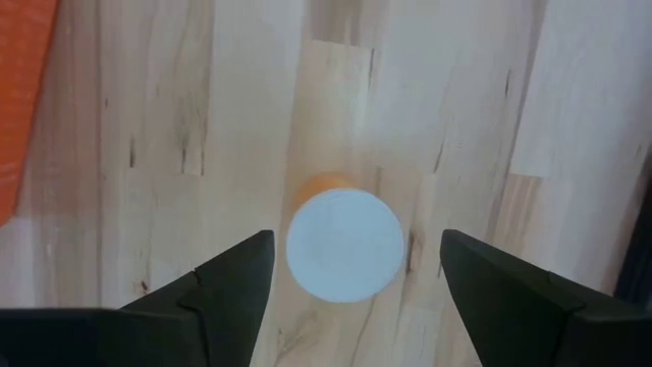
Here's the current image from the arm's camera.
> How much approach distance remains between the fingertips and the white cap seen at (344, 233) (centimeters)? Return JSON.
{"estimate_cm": 1.3}
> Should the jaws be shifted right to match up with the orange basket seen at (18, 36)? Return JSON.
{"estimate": false}
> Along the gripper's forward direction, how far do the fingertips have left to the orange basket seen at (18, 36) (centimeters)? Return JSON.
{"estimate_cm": 5.1}
